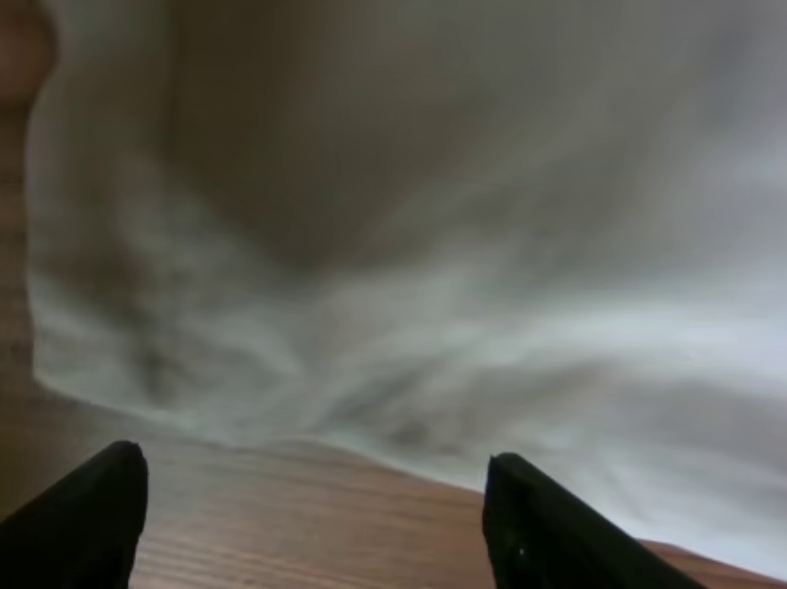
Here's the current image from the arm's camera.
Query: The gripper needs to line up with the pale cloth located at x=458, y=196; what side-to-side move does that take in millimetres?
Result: 28 mm right
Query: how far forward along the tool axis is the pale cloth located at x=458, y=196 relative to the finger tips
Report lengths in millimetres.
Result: Approximately 38 mm
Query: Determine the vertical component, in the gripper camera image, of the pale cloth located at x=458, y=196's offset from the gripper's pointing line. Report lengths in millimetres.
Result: 35 mm up
